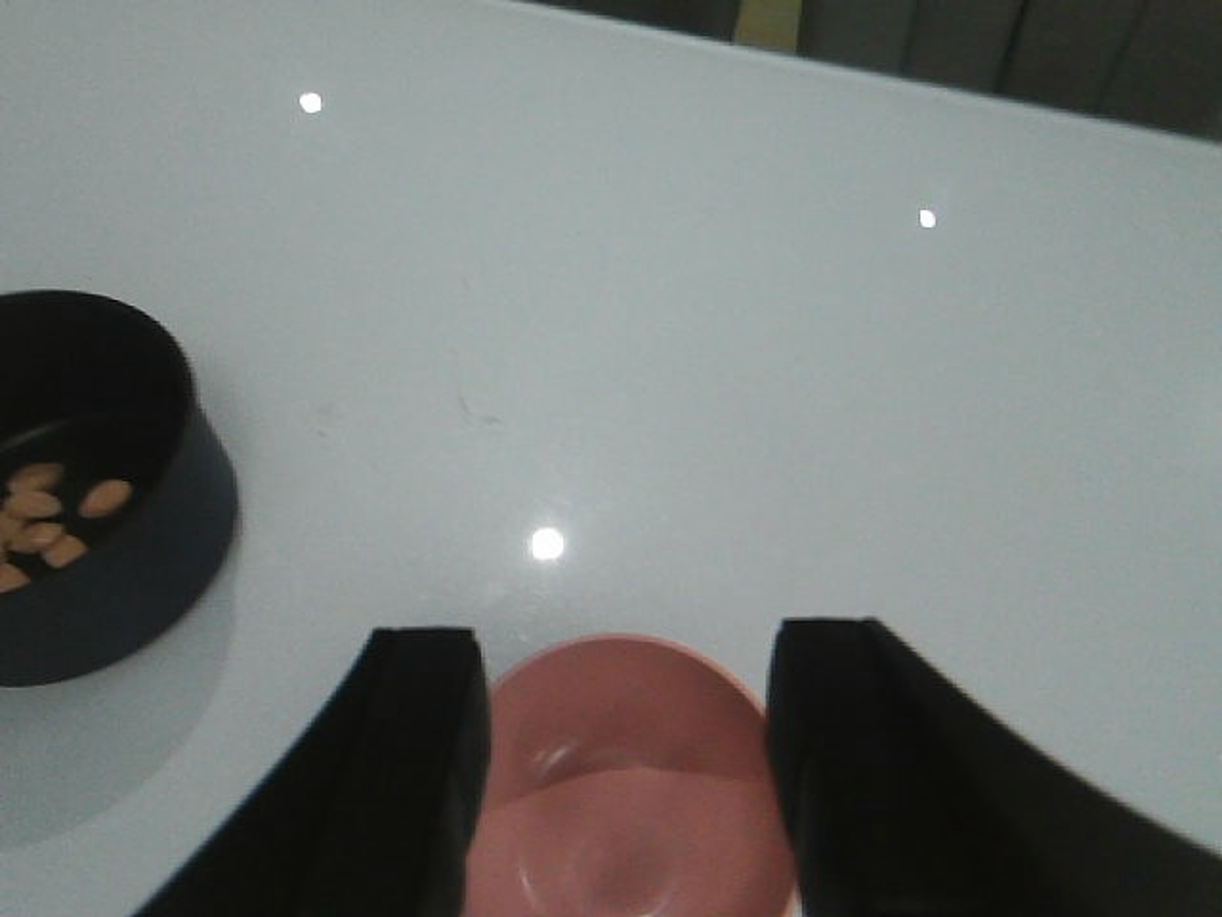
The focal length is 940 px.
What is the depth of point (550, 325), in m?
0.569
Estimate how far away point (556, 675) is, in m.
0.386
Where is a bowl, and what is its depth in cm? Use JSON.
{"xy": [100, 405], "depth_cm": 51.0}
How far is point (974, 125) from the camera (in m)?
0.687
